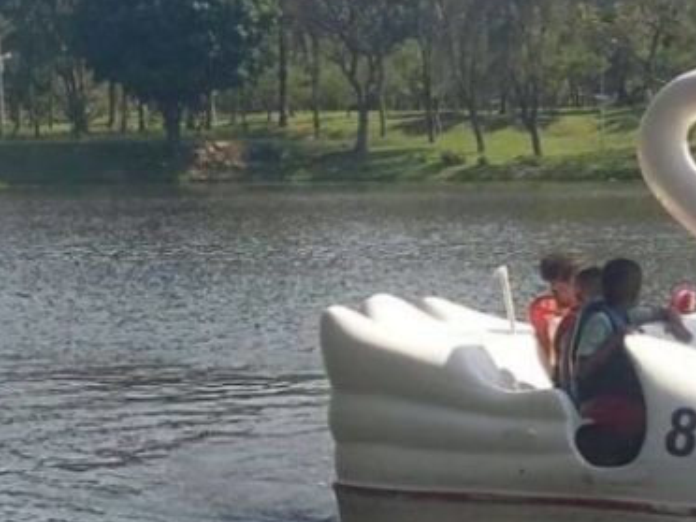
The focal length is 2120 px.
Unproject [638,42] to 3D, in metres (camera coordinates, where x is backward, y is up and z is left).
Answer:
(-78.31, 7.97, -10.57)

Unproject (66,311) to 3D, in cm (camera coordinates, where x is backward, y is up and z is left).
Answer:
(-2661, -64, 356)

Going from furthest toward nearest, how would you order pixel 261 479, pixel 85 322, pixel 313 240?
pixel 313 240 → pixel 85 322 → pixel 261 479

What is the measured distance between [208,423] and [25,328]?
330 inches

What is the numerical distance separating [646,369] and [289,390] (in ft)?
23.7

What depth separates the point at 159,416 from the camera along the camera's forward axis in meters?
17.2

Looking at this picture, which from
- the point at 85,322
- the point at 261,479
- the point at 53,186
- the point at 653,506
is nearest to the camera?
the point at 653,506

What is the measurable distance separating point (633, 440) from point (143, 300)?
16.8 m

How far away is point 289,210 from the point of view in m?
55.0

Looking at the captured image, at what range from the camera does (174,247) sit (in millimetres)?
39519

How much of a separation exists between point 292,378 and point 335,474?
649 cm

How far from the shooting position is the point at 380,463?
1232 centimetres

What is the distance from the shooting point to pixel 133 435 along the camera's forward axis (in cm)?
1635

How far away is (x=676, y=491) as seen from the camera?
11.6 meters

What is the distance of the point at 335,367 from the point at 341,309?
1.26 ft

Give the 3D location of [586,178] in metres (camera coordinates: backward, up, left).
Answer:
(-71.35, 2.73, -7.93)

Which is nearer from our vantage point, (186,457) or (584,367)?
(584,367)

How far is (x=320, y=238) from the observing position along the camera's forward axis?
41959mm

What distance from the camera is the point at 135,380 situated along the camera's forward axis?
19.5 metres

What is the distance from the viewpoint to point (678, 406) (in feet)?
37.9

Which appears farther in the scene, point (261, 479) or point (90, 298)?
point (90, 298)

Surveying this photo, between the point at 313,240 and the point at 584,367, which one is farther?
the point at 313,240

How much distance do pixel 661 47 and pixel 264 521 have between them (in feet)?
218
